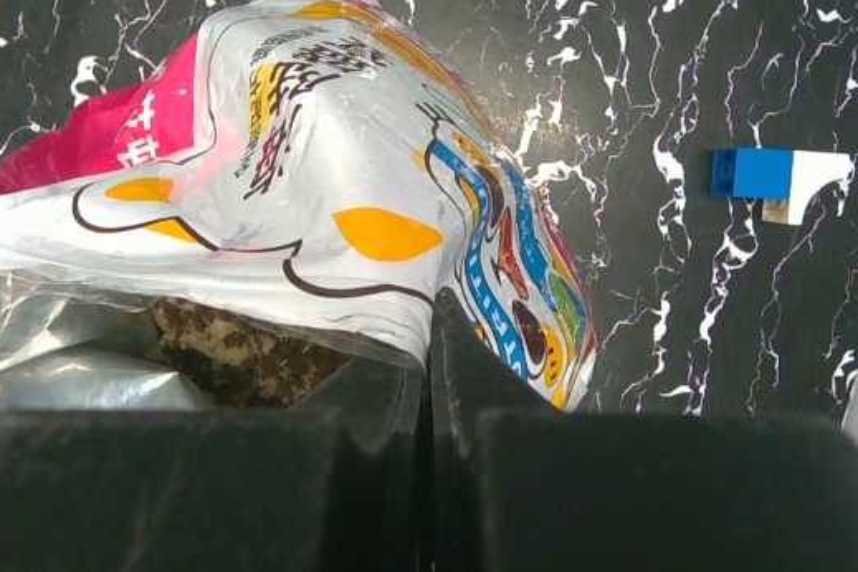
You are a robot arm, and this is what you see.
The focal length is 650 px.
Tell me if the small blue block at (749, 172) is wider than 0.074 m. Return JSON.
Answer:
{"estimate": false}
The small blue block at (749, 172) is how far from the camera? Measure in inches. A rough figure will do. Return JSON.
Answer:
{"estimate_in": 16}
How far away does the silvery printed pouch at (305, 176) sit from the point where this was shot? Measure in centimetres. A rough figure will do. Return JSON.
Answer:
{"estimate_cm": 15}
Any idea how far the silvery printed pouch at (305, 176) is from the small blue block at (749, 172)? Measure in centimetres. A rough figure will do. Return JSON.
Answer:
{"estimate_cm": 36}
